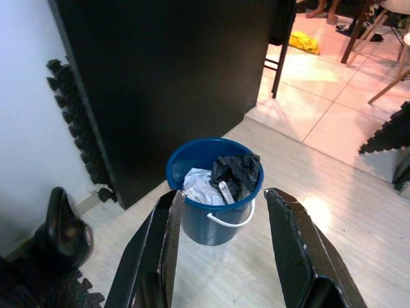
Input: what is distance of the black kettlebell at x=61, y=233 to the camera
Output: 74.9 centimeters
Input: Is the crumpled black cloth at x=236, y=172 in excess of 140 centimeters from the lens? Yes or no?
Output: no
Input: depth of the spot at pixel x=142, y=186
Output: 97.8 centimeters
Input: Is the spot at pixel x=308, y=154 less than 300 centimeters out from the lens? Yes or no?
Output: yes
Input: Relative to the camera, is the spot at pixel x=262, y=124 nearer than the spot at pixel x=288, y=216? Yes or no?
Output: no
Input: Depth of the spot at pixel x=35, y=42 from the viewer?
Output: 58.6 centimeters
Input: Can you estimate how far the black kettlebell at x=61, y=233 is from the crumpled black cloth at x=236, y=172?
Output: 54.9 centimeters
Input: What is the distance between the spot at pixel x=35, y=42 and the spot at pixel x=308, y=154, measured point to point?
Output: 114.0 centimeters
